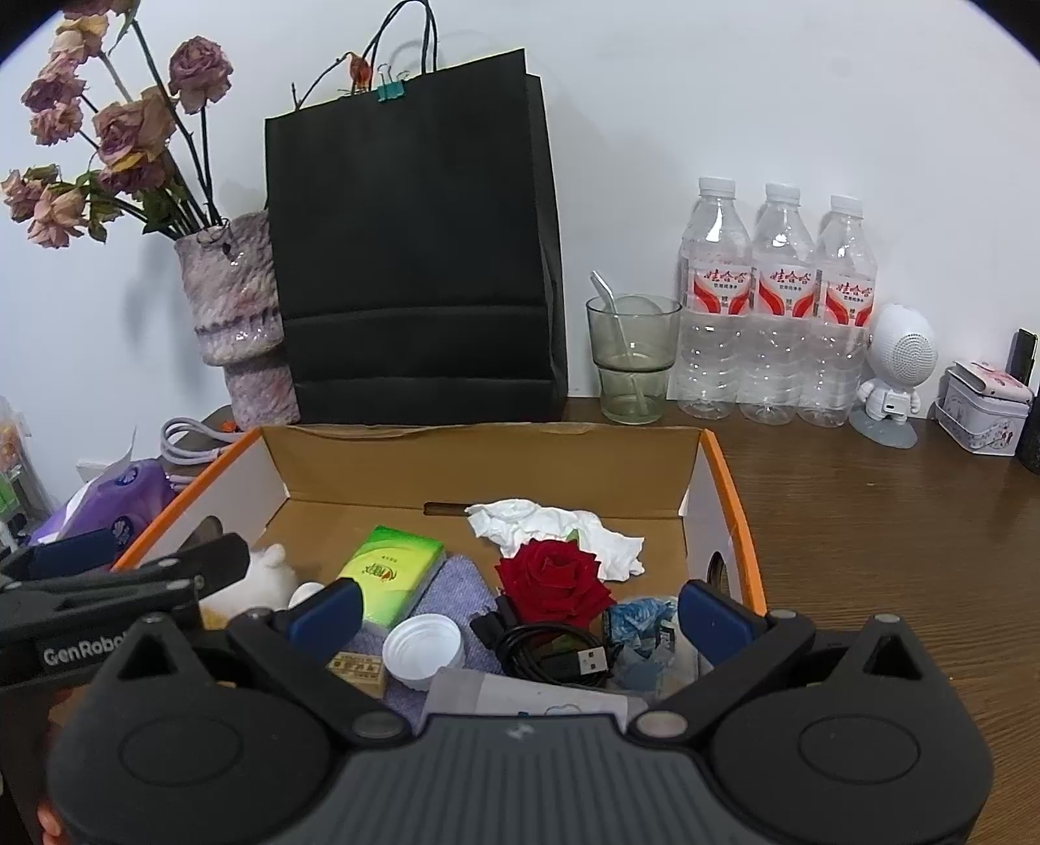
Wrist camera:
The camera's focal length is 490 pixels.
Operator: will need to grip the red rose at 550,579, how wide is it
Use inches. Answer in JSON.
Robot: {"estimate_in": 1.9}
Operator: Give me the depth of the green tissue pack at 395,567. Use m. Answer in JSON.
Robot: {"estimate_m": 0.269}
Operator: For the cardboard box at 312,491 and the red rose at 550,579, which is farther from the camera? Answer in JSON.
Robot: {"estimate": "cardboard box"}
